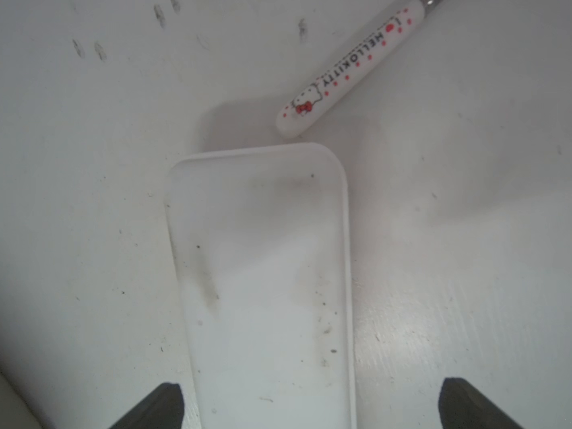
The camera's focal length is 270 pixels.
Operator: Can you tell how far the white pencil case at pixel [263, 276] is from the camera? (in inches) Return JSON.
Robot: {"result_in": 5.4}
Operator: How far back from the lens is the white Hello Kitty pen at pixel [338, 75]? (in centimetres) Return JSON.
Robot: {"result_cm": 14.0}
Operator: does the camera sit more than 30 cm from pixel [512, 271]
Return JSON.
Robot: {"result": false}
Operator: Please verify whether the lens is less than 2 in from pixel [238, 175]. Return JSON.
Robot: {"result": false}
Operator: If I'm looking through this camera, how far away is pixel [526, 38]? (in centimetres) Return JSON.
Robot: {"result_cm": 13.6}
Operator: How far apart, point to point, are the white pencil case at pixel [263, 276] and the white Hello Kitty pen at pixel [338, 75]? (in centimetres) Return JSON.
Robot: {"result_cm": 10.2}
